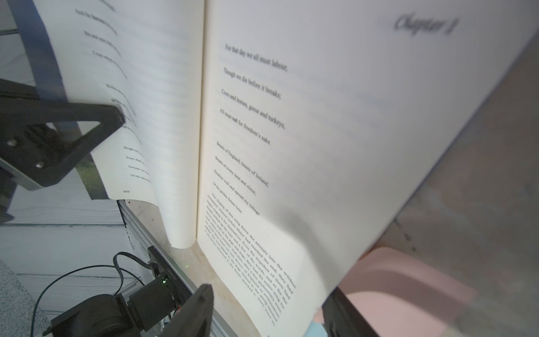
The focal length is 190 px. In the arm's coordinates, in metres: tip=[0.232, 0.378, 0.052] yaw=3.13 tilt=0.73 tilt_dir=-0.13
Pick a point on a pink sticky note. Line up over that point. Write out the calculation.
Pink sticky note: at (408, 286)
Going straight down, the gripper lands at: (303, 248)
Error right in the picture ~ 0.052 m
Error up in the picture ~ 0.008 m (as if seen from straight overhead; perspective puts the point's pixel below the landing spot)
Picture right, in the arm's axes = (cos(yaw), sin(yaw)) = (cos(3.13), sin(3.13)) = (-1.000, 0.012)
Picture up, in the arm's axes = (-sin(yaw), cos(yaw)) = (-0.012, -1.000)
Move = error right * picture right + error up * picture up = 0.052 * (-1.000, 0.012) + 0.008 * (-0.012, -1.000) = (-0.052, -0.007) m
Target = tip + move = (0.232, 0.378) + (-0.052, -0.007) = (0.180, 0.371) m
Distance to move = sqrt((-0.052)**2 + (-0.007)**2) = 0.052 m
Lined up already (within 0.02 m)? 0.052 >= 0.02, so no
